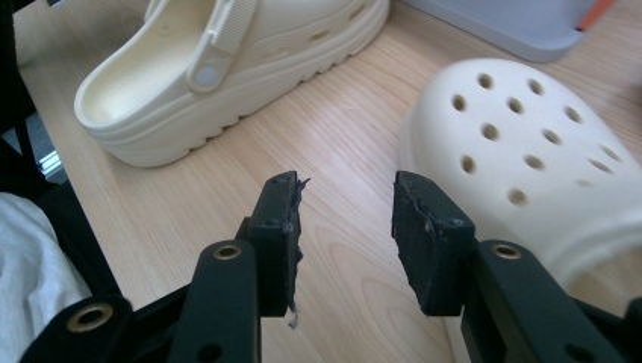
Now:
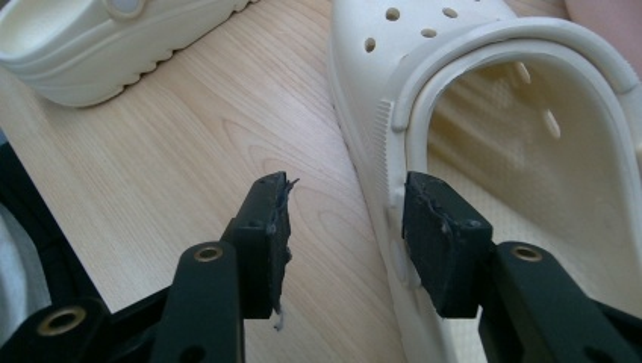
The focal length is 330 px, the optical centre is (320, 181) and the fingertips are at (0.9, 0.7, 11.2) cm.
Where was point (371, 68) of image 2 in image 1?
[474, 194]
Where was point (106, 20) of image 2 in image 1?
[186, 93]
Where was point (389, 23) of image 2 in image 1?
[488, 142]
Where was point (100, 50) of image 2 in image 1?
[176, 120]
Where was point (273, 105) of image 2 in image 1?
[340, 184]
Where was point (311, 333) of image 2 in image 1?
out of view
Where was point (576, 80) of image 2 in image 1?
out of view
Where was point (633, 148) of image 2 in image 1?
out of view
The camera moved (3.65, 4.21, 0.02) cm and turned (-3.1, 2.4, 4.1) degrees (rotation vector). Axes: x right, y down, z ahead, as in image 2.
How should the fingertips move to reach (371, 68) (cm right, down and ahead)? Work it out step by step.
In image 1: (474, 194)
Lens distortion: small
With the camera's turn undone = (474, 194) rotated by (3.1, -2.4, -4.1) degrees = (457, 166)
Disparity in y = 166 − 68 = 98 px
Pixels from centre = 166 − 181 = -15 px
Depth = (focal length × move down − pixels from centre × move ahead) / disparity = (330 × 4.21 − (-15) × 0.02) / 98 = (1389.3 − (-0.3)) / 98 = 1389.6 / 98 = 14.2 cm
Right of the camera = (x − centre x) × depth / focal length = (371 − 320) × 14.2 / 330 = 2.2 cm
Down from the camera = (y − centre y) × depth / focal length = (68 − 181) × 14.2 / 330 = -4.9 cm
Offset = (right, down, depth) − fingertips = (2.2, -4.9, 14.2) − (0.9, 0.7, 11.2) = (1.3, -5.6, 3.0) cm
Would the fingertips close on that exact spot? no
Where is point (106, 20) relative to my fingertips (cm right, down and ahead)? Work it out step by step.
In image 1: (186, 93)
Lens distortion: small
With the camera's turn undone = (186, 93) rotated by (3.1, -2.4, -4.1) degrees = (161, 82)
Disparity in y = 82 − 20 = 62 px
Pixels from centre = 82 − 181 = -99 px
Depth = (focal length × move down − pixels from centre × move ahead) / disparity = (330 × 4.21 − (-99) × 0.02) / 62 = (1389.3 − (-1.98)) / 62 = 1391.28 / 62 = 22.4 cm
Right of the camera ≈ -14.7 cm
Down from the camera ≈ -11.0 cm
Offset = (right, down, depth) − fingertips = (-14.7, -11.0, 22.4) − (0.9, 0.7, 11.2) = (-15.6, -11.7, 11.2) cm
Would the fingertips close on that exact spot? no
